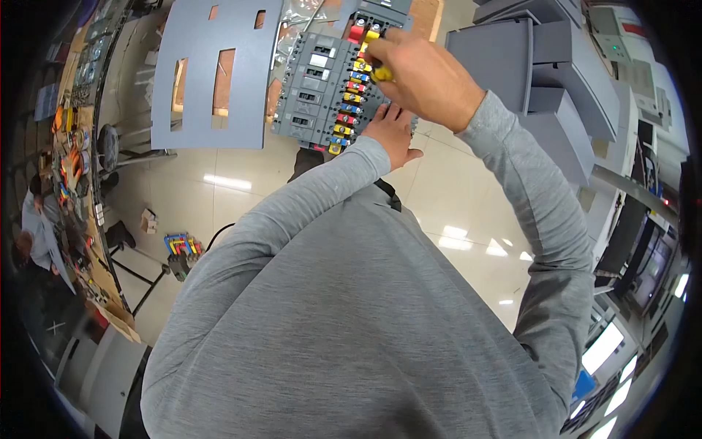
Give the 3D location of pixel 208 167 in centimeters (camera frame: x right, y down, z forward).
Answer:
(-87.2, -26.9, 113.8)

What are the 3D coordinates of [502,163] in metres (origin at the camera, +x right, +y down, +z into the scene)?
(0.136, -0.045, 0.170)

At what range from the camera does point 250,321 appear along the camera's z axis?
0.15 m

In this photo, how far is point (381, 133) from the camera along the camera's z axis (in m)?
0.36

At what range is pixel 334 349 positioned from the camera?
140mm

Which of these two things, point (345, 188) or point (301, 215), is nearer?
point (301, 215)

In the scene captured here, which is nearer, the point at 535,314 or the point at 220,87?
the point at 535,314

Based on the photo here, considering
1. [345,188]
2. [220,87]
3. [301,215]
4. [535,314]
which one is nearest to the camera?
[535,314]

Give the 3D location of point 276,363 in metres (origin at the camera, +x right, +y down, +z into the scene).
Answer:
(-0.054, 0.105, 0.125)

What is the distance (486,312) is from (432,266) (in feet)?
0.28

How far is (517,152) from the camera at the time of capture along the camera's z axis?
0.16 meters

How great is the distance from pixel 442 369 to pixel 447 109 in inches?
8.72

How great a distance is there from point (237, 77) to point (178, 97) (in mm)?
204

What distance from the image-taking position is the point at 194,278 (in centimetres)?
19.1

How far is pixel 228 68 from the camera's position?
422mm

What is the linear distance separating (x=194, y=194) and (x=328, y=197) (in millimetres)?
1325

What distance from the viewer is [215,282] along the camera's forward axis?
186mm

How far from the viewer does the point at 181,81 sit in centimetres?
40.7

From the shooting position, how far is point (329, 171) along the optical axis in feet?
1.08

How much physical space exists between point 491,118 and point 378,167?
21.5cm

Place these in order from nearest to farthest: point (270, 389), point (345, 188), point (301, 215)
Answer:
point (270, 389), point (301, 215), point (345, 188)

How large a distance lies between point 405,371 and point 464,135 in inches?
8.08
